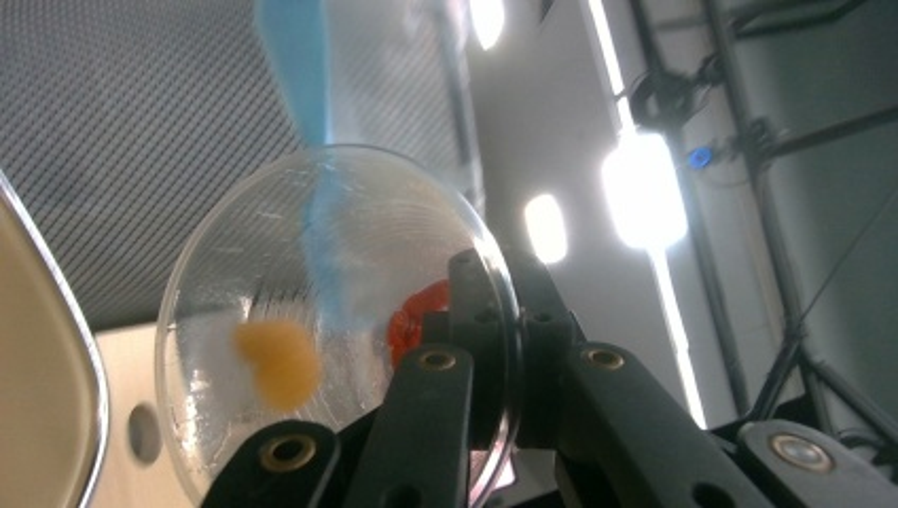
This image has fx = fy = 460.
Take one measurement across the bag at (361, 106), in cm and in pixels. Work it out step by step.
True size: about 7.4 cm
Edge pixels: (286, 106), (471, 106)
Size in pixels = 471 - 286 = 185 px
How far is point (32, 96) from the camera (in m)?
0.177
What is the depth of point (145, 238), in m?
0.202
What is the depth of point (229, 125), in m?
0.187
